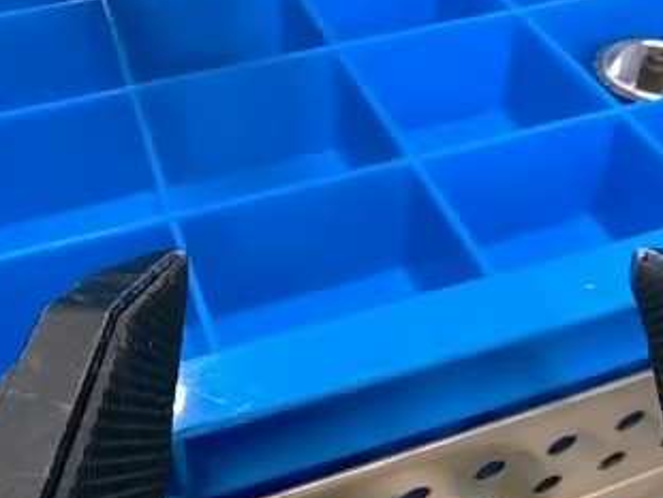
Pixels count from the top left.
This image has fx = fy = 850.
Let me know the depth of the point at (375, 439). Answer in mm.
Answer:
about 141 millimetres
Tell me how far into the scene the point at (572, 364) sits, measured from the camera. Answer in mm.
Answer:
about 148 millimetres
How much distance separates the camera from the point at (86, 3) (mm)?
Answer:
about 231 millimetres
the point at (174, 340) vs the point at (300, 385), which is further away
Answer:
the point at (300, 385)
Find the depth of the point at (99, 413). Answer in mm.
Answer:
about 69 millimetres
